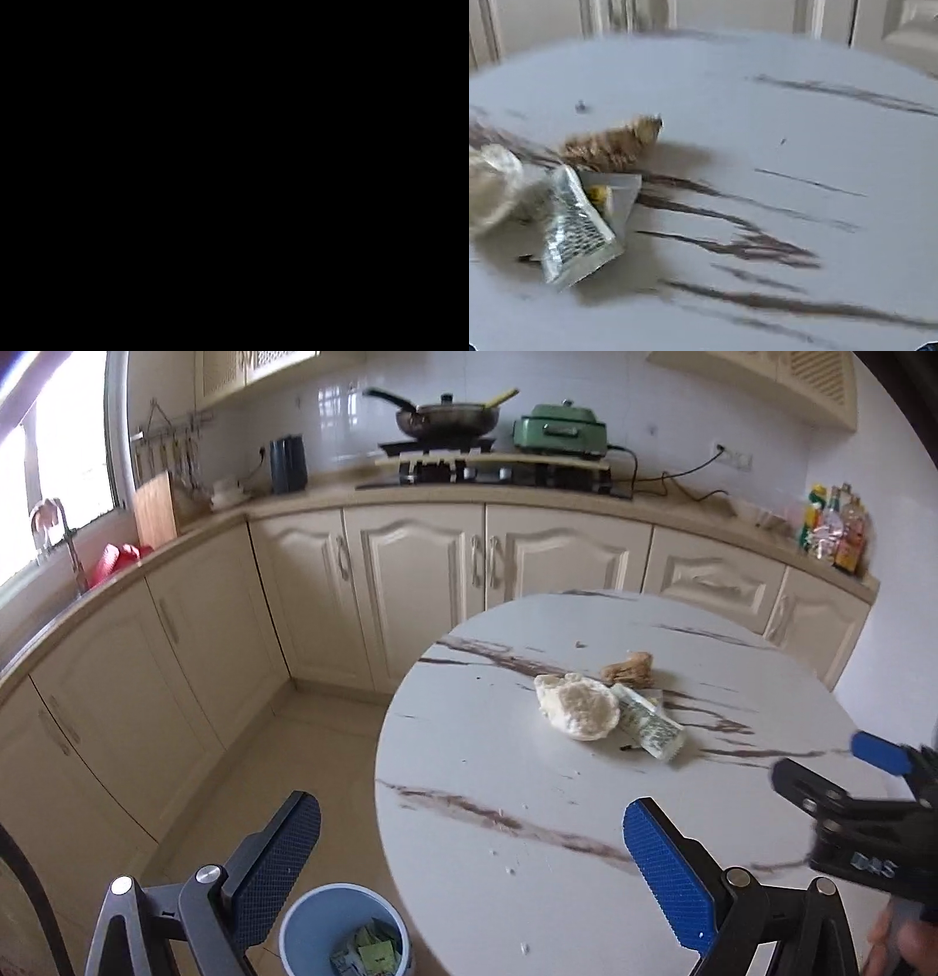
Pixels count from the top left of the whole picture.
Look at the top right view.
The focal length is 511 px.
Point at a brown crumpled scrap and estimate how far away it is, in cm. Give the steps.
Position in the image: (614, 144)
Opposite edges: (566, 163), (658, 135)
Size in the image = √((658 − 566)² + (163 − 135)²) = 96 px
Actual size ≈ 5.6 cm
Depth = focal length × actual size ÷ size in the image = 511 × 5.6 ÷ 96 = 29.8 cm
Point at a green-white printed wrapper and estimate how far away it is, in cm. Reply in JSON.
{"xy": [576, 237], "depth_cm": 24.9}
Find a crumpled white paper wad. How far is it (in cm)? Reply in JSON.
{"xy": [475, 195], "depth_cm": 24.6}
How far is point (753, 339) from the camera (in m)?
0.219
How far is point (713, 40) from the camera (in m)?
0.442
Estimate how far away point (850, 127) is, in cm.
34.2
